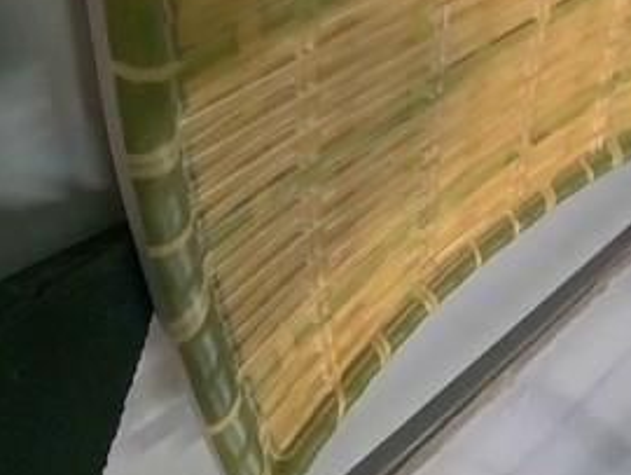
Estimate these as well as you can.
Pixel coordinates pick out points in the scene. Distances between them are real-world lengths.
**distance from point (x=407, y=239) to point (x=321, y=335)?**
2.8 cm

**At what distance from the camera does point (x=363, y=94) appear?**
15.7 cm

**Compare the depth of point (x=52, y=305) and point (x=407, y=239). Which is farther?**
point (x=407, y=239)

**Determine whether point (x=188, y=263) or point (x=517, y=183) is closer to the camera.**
point (x=188, y=263)

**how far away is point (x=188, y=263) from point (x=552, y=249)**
18.4 cm

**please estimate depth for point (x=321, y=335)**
18.5 cm

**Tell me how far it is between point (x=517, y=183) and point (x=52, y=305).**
13.2 cm

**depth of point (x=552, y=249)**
29.7 cm

